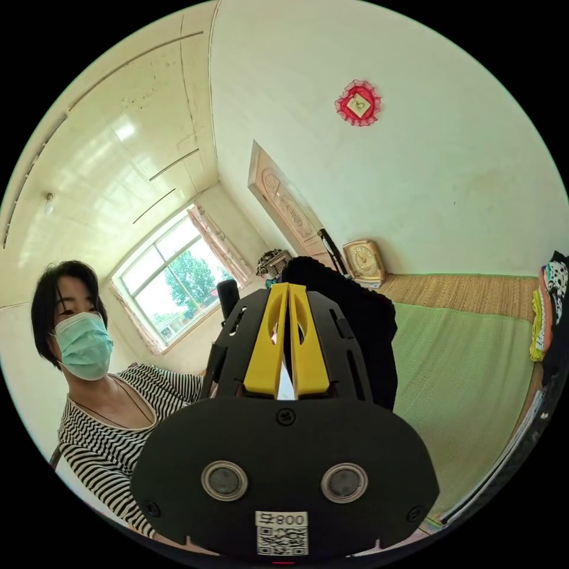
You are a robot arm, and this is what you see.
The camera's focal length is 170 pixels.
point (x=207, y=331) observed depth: 338.5 centimetres.
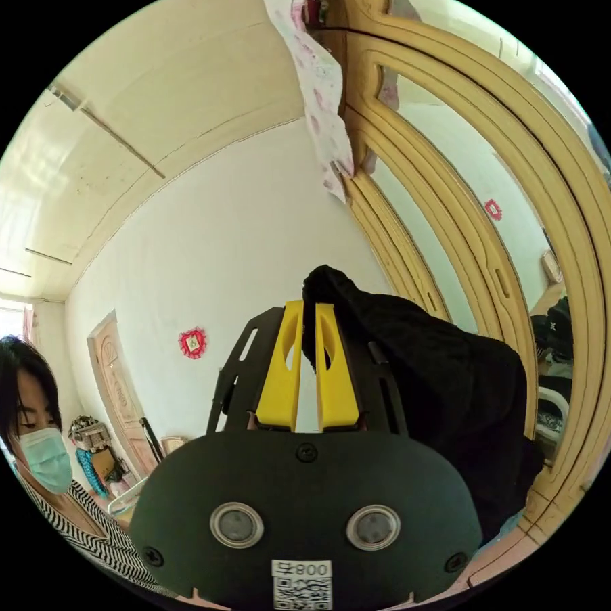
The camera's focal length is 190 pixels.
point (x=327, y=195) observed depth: 125.6 centimetres.
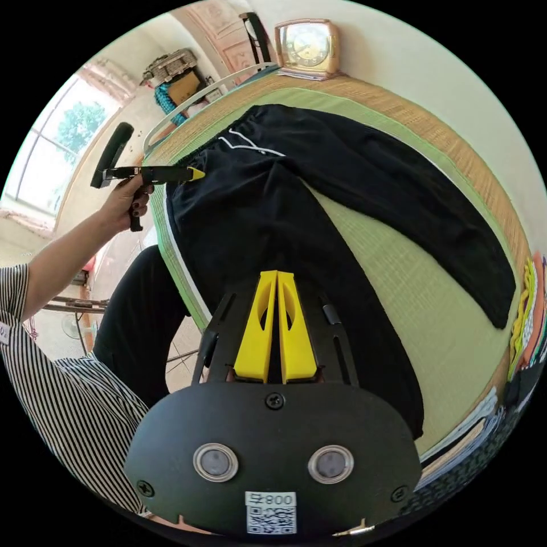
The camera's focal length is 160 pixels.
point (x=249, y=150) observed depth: 32.2 centimetres.
